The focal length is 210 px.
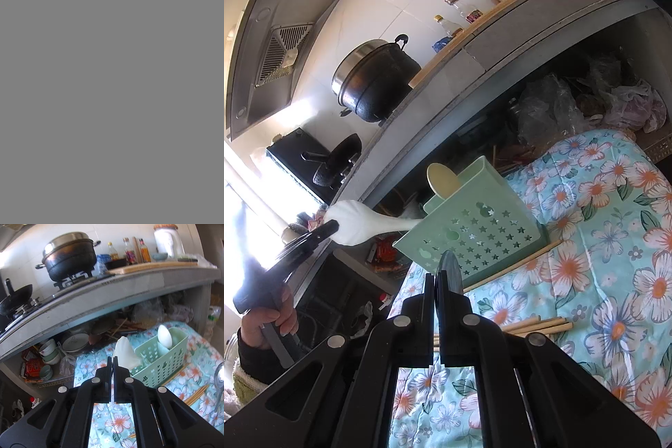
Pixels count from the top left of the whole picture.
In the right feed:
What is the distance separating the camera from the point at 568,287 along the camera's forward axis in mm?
201

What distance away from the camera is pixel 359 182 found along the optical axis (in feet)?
1.684

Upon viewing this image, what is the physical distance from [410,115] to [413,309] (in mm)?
368

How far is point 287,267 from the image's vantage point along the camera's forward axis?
173 millimetres

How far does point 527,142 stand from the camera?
0.528 metres

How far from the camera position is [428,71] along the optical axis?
0.304 m

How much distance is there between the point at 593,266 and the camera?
192 millimetres

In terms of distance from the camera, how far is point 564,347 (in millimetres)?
158

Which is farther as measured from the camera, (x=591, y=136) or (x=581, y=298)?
(x=591, y=136)

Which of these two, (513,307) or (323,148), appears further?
(323,148)

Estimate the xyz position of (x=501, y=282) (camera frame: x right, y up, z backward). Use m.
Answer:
(0.074, -0.079, -0.276)

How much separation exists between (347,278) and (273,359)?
1388 millimetres

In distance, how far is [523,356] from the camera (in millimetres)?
64

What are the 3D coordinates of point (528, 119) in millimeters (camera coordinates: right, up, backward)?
(221, 280, -497)

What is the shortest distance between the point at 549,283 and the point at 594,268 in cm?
5.7

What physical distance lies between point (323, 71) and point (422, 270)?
1164 millimetres

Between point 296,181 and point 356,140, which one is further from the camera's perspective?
point 296,181
